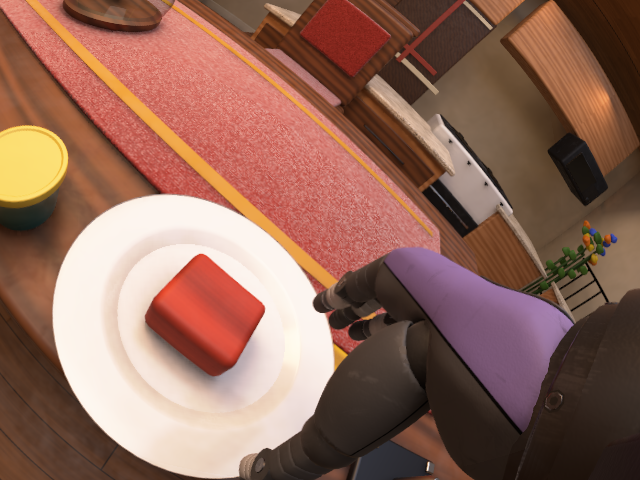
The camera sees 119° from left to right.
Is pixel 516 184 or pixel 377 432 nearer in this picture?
pixel 377 432

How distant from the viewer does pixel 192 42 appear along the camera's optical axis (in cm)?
59.7

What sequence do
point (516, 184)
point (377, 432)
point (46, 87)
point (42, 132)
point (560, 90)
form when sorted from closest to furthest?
point (377, 432) < point (42, 132) < point (46, 87) < point (560, 90) < point (516, 184)

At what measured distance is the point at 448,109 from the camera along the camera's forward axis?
3287mm

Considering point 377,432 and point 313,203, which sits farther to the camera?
point 313,203

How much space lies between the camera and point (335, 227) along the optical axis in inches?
20.69

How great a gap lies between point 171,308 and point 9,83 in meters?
0.434

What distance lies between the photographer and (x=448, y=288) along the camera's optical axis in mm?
81

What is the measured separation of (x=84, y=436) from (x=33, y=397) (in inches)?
7.57

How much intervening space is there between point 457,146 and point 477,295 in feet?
7.963

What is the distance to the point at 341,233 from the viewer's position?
527mm

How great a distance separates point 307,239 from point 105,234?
0.294 m

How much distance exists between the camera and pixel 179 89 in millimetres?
462

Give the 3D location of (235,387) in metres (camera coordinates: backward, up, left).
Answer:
(-0.223, -0.119, 0.068)

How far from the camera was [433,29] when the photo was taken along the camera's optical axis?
7.178ft

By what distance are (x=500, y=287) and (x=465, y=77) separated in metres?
3.890

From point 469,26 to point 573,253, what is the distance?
2338 millimetres

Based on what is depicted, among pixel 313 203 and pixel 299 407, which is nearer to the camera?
pixel 299 407

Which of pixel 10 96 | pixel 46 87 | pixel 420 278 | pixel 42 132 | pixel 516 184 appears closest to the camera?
pixel 420 278

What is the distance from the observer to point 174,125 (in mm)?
406

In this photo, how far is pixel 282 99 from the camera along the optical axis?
704 mm

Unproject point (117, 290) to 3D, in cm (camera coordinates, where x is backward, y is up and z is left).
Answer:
(-20.0, -3.9, 15.6)

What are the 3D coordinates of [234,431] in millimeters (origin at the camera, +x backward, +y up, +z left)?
(-189, -140, 62)
